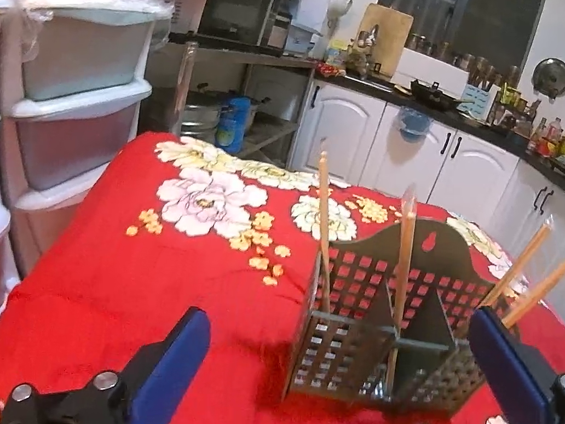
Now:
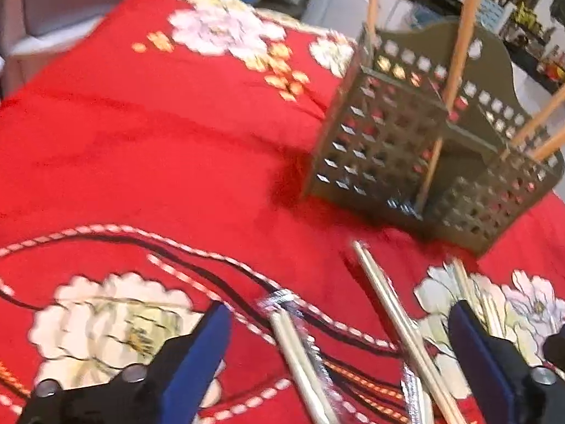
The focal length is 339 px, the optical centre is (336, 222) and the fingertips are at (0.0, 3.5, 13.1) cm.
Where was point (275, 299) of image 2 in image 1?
out of view
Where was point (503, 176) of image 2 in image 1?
[460, 362]
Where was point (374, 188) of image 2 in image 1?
[343, 385]
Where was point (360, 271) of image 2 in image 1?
out of view
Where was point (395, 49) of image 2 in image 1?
[351, 259]
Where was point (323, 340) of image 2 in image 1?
out of view
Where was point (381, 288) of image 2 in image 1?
out of view
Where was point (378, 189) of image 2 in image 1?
[347, 385]
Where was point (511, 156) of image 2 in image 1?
[462, 350]
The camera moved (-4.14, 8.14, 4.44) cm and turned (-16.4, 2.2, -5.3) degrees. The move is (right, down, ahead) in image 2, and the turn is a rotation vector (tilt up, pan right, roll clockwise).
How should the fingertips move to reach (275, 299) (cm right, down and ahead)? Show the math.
Same point in image 1: out of view, so can't triangulate
Depth by eye ≈ 17.9 cm
Right of the camera ≈ -3.4 cm
Down from the camera ≈ 4.2 cm
Offset = (right, down, depth) − fingertips = (-3.4, 4.2, 17.9) − (0.0, 3.5, 13.1) = (-3.4, 0.7, 4.8) cm
Is that point where the fingertips would close? no
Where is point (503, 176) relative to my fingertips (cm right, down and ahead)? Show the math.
Same point in image 1: (460, 362)
Lens distortion: too large to triangulate
Depth by eye ≈ 22.8 cm
Right of the camera ≈ 12.4 cm
Down from the camera ≈ -3.4 cm
Offset = (right, down, depth) − fingertips = (12.4, -3.4, 22.8) − (0.0, 3.5, 13.1) = (12.4, -6.9, 9.7) cm
Is that point where the fingertips would close? no
